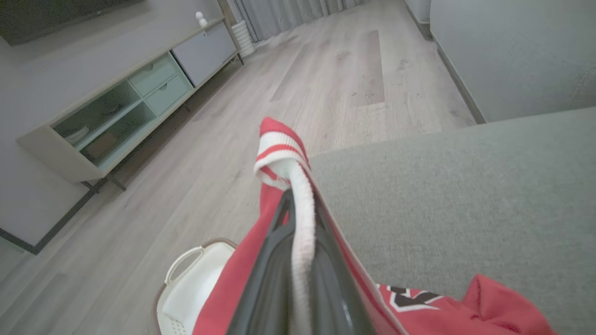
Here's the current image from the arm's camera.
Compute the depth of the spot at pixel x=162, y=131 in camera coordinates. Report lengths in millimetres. 1911 mm.
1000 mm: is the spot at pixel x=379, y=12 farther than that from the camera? Yes.
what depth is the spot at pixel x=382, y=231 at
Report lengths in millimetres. 215 mm.
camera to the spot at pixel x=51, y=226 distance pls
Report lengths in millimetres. 1278 mm.
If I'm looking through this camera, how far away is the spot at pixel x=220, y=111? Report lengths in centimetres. 173.8 cm.
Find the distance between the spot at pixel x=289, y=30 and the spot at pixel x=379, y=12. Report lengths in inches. 54.7 in.
